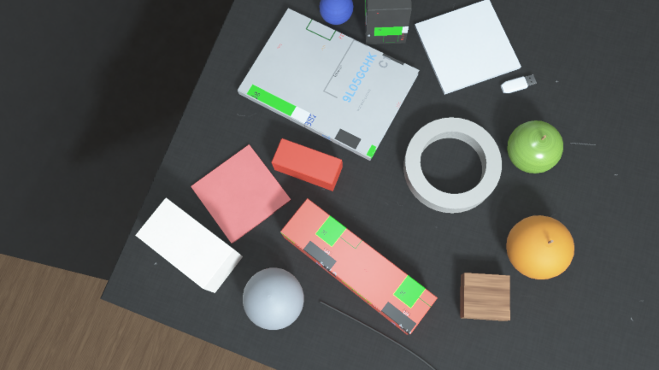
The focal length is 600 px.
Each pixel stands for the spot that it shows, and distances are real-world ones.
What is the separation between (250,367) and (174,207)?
970mm

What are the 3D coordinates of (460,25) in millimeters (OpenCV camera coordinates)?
(165, -202, 771)

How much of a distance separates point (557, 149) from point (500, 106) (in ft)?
0.323

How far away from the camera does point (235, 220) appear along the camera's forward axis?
0.719 metres

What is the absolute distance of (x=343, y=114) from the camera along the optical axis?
739 mm

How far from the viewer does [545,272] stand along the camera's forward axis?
25.42 inches

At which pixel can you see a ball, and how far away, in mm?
(336,7), 745 mm

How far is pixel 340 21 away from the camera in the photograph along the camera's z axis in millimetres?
760

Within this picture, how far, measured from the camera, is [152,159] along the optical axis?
1.369 m

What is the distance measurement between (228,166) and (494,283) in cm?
33.8

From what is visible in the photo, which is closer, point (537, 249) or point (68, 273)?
point (537, 249)

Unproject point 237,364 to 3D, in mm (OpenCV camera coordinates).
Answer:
(-236, 458, 1534)

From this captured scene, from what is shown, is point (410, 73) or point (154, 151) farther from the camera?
point (154, 151)

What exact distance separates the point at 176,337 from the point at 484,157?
43.58 inches

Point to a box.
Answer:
(358, 267)

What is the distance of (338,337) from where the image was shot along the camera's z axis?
2.247ft

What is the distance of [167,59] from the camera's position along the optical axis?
1.275m

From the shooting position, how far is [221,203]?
28.52 inches
